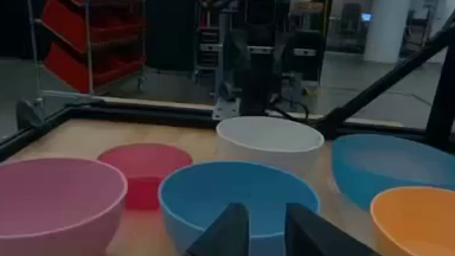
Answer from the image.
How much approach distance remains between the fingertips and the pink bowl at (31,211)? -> 24.6 cm.
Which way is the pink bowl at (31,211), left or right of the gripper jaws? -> Left.
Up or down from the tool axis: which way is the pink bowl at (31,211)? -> Down.
